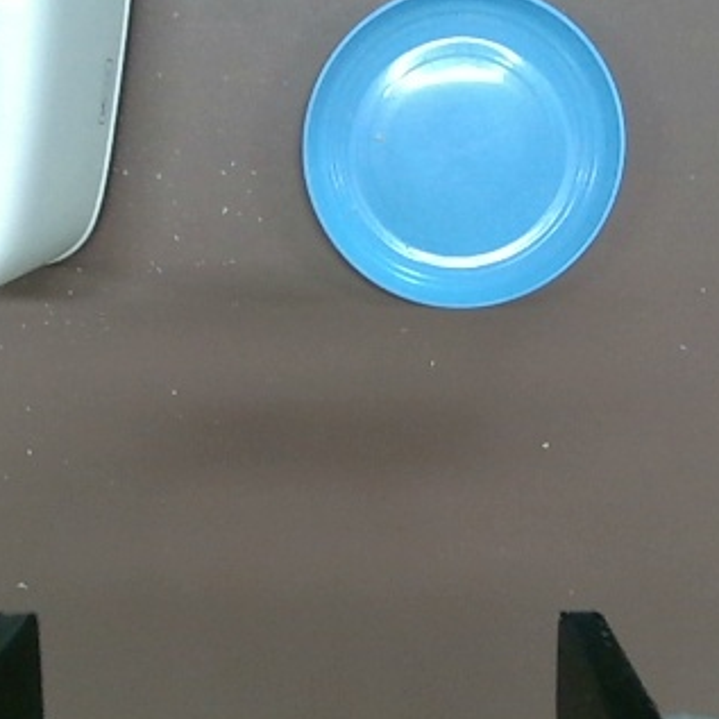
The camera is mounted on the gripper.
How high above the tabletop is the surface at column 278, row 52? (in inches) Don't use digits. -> Zero inches.
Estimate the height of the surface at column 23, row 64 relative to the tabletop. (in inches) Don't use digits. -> Six inches.
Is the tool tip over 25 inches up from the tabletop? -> No.
